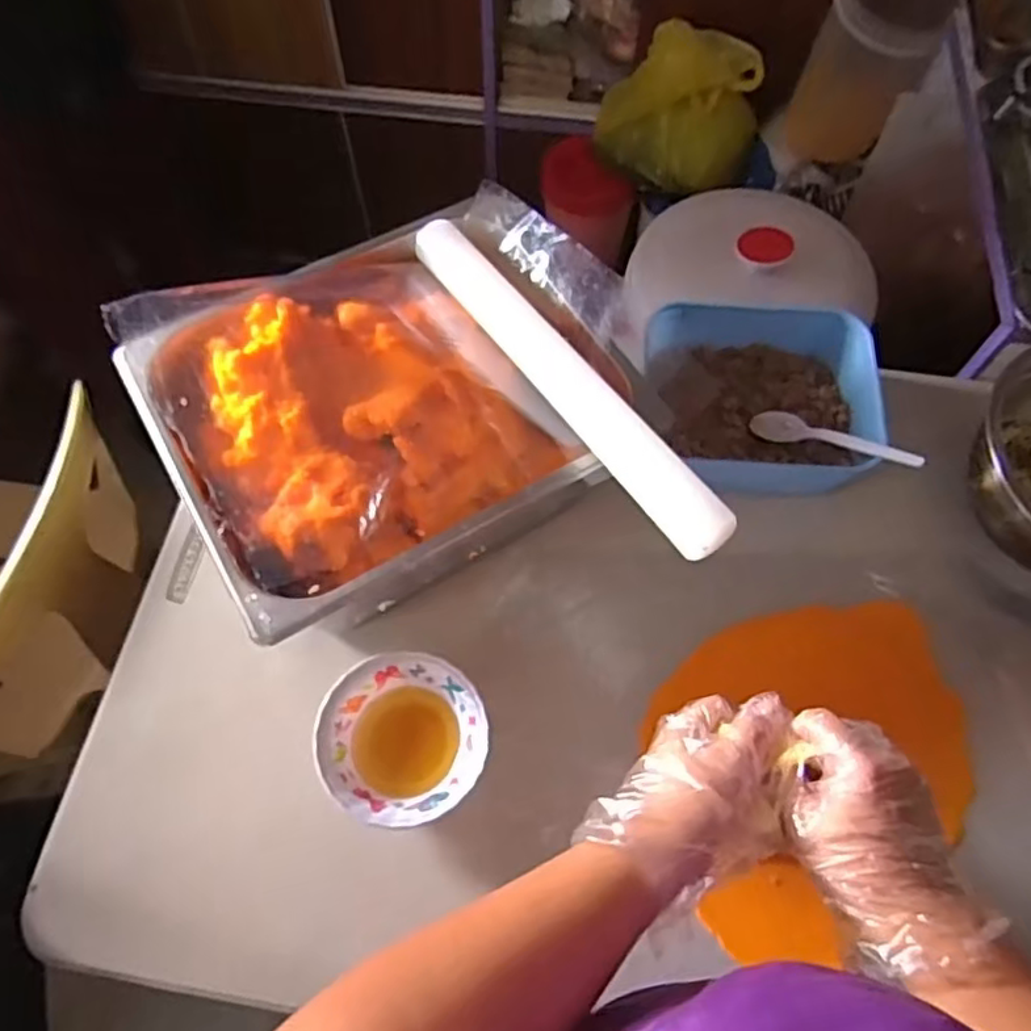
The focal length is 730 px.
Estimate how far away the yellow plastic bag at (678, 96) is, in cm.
107.5
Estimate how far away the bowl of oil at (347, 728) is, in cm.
55.5
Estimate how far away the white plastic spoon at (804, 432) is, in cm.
61.6
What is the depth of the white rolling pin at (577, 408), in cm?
52.6
